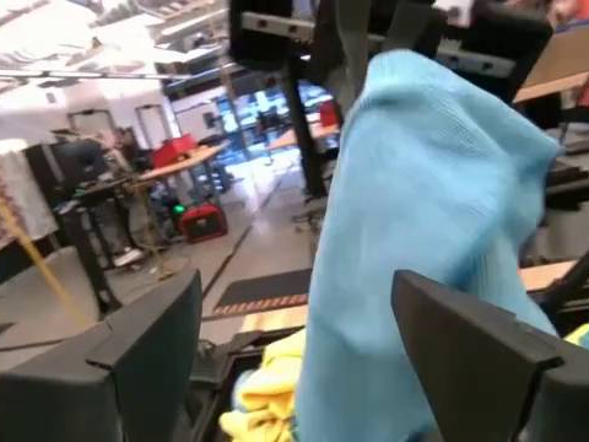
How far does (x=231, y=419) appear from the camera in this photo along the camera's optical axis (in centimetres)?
48.7

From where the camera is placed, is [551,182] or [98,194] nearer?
[551,182]

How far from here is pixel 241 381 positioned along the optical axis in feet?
2.00

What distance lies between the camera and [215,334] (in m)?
2.48

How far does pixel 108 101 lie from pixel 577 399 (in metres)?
5.61

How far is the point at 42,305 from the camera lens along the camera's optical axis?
3.79 metres

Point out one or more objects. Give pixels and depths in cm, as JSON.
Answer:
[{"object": "hanging towel", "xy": [422, 221], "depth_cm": 13.5}]

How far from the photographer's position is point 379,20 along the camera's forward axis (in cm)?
24.4

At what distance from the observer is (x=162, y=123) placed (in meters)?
5.12

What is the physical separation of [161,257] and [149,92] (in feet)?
7.52

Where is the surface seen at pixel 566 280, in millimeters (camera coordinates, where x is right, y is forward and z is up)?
(388, 595, -86)

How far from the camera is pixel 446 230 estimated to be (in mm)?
131

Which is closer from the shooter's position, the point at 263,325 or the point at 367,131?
the point at 367,131

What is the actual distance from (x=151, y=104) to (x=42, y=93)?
1.29 m

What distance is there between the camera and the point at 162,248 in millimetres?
4558

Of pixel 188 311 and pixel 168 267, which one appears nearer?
pixel 188 311

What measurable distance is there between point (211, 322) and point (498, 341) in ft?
8.99

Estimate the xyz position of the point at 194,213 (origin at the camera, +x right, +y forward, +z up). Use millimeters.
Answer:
(-1126, 4386, 88)
